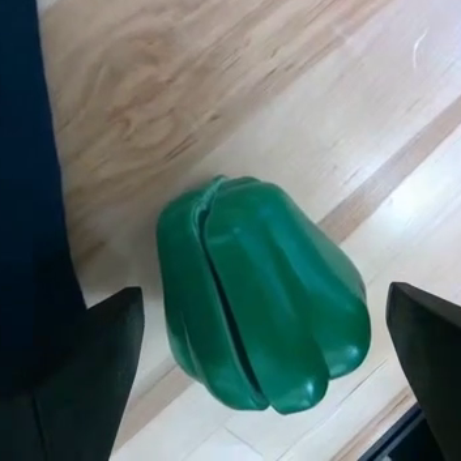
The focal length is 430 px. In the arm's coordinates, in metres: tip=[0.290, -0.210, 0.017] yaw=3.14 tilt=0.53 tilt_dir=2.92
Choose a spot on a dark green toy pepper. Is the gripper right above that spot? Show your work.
Dark green toy pepper: pixel (265, 293)
Where the gripper would land: (263, 304)
Gap right in the image ≈ -0.010 m
Gap up in the image ≈ 0.016 m
Image right, in the arm's axes = (cos(yaw), sin(yaw)) = (cos(3.14), sin(3.14)) = (-1.000, 0.002)
Image up, in the arm's axes = (-sin(yaw), cos(yaw)) = (-0.002, -1.000)
Move = gap right * image right + gap up * image up = -0.010 * (-1.000, 0.002) + 0.016 * (-0.002, -1.000) = (0.010, -0.016) m
Goal = tip + move = (0.290, -0.210) + (0.010, -0.016) = (0.300, -0.226) m
Length of the move = sqrt(0.010^2 + (-0.016)^2) = 0.019 m
Lined up (within 0.02 m)? 0.019 < 0.02, so yes
